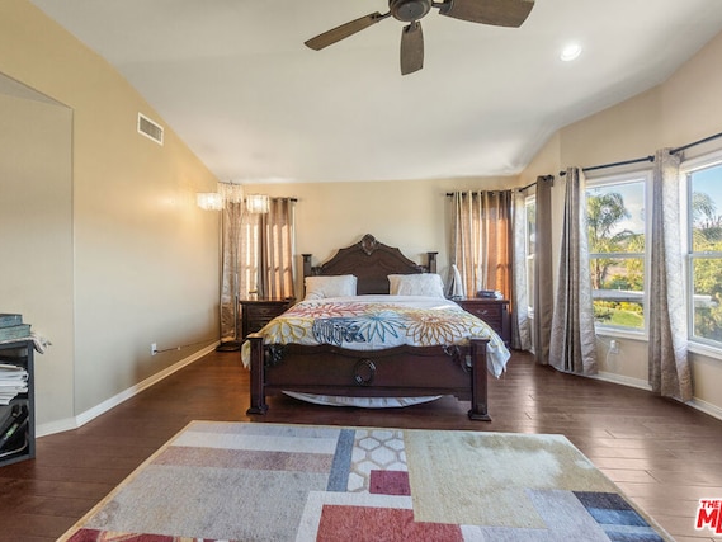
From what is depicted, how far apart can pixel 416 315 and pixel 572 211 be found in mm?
2060

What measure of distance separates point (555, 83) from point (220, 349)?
4716 millimetres

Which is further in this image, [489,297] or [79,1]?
[489,297]

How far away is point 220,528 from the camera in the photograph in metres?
1.43

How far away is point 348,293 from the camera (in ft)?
14.1

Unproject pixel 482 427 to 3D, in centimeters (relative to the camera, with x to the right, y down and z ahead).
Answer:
(85, 110, 235)

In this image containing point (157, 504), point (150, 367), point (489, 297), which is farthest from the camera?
point (489, 297)

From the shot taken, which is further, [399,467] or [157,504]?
[399,467]

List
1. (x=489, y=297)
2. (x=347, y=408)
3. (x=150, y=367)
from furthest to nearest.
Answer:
(x=489, y=297)
(x=150, y=367)
(x=347, y=408)

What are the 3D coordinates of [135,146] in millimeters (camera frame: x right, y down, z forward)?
(-2093, -1148, 2978)

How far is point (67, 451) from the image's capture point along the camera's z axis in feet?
6.63

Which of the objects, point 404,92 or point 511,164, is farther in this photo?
point 511,164

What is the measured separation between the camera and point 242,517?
1.49 m

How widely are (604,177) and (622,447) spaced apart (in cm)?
251

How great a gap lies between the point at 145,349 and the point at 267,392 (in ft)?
4.69

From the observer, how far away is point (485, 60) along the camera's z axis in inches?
107

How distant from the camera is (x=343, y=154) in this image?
4116 mm

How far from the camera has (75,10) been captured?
215 centimetres

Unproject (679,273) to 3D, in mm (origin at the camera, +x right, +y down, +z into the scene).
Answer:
(2607, 21, 2802)

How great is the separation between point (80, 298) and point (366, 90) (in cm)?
291

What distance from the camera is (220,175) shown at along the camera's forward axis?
4.57 meters

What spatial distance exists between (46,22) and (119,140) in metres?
0.84

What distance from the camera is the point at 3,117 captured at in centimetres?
209
